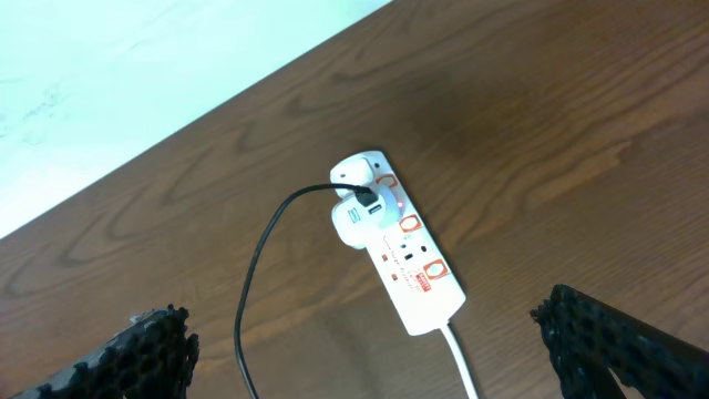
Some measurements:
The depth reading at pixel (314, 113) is 0.490 metres.
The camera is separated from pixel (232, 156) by 0.508 metres.
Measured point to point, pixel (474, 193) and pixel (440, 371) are 0.186 metres apart.
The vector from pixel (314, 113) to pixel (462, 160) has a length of 0.208 metres.
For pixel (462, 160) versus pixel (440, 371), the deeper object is pixel (462, 160).
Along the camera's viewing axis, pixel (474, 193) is 0.393 metres out.
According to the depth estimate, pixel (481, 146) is 0.407 metres from the camera.
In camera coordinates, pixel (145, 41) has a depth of 0.424 metres.
